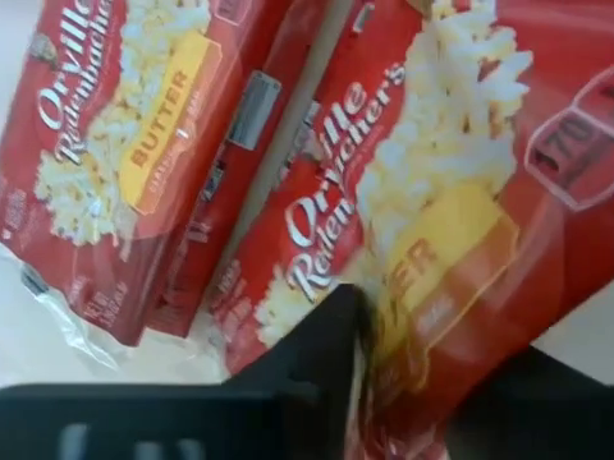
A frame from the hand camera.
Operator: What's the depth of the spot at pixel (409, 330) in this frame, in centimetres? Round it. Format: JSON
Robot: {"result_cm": 8}
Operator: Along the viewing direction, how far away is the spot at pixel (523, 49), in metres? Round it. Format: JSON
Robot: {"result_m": 0.07}
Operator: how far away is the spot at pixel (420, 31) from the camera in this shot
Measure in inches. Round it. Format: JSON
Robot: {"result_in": 4}
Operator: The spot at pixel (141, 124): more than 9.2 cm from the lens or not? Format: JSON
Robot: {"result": true}
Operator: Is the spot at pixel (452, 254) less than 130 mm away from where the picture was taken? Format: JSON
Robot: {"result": true}
